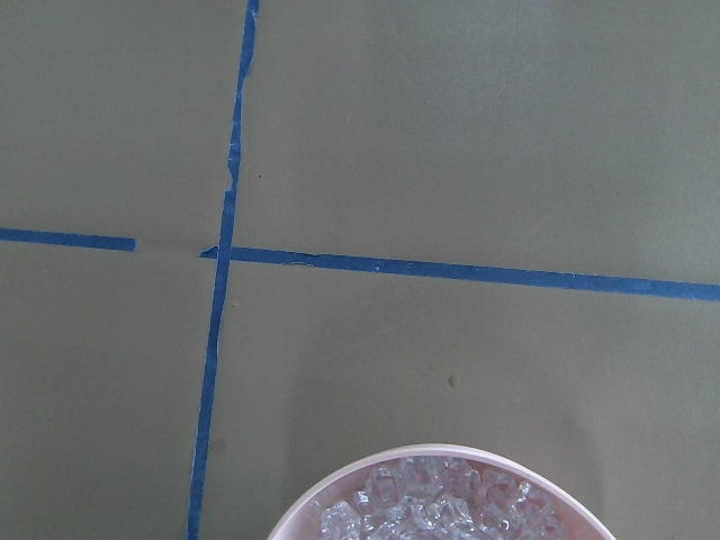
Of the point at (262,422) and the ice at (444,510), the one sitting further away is the point at (262,422).
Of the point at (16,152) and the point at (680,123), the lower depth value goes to the point at (680,123).
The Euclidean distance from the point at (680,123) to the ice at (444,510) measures 28 cm.
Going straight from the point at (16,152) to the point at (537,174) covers 40 cm.
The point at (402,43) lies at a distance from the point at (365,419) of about 26 cm.
